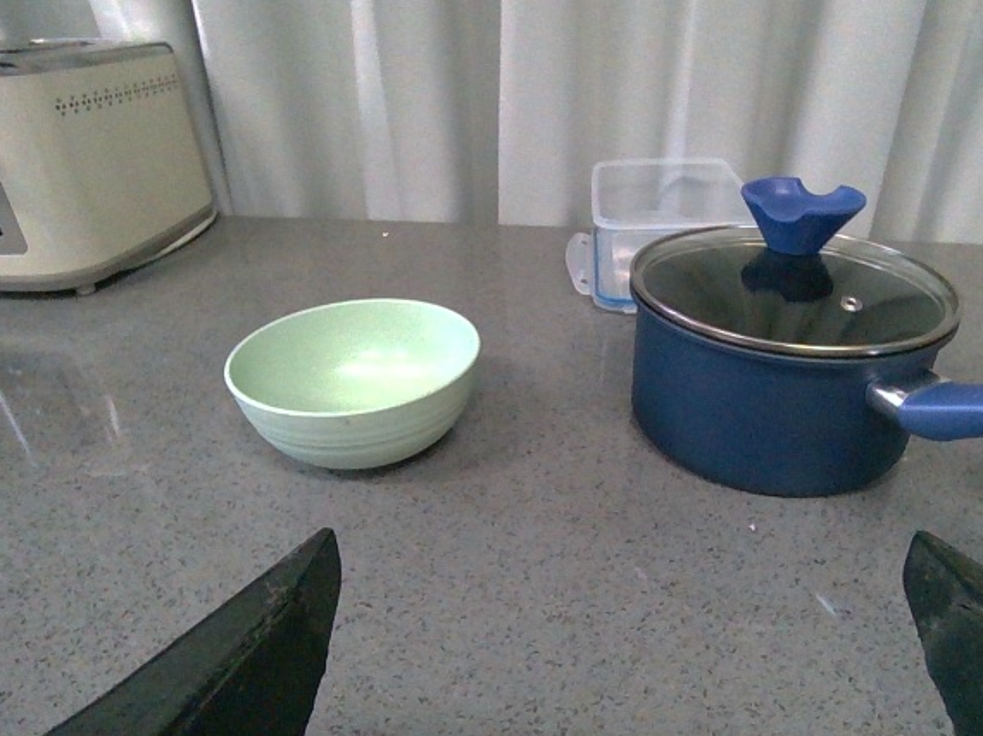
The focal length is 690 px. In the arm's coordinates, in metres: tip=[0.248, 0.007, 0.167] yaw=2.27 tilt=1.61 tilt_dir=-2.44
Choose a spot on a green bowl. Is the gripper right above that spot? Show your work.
Green bowl: at (354, 385)
Going straight down, the gripper lands: below the picture
Error right in the picture ≈ -0.136 m
Error up in the picture ≈ 0.300 m
Picture right, in the arm's axes = (cos(yaw), sin(yaw)) = (cos(2.27), sin(2.27)) = (-0.644, 0.765)
Picture up, in the arm's axes = (-sin(yaw), cos(yaw)) = (-0.765, -0.644)
Move = error right × picture right + error up × picture up = -0.136 × (-0.644, 0.765) + 0.300 × (-0.765, -0.644) = (-0.142, -0.297) m
Goal = tip + move = (0.248, 0.007) + (-0.142, -0.297) = (0.106, -0.290) m
Distance to move = √((-0.142)² + (-0.297)²) = 0.329 m
Lined up (within 0.02 m)? 0.329 ≥ 0.02, so no
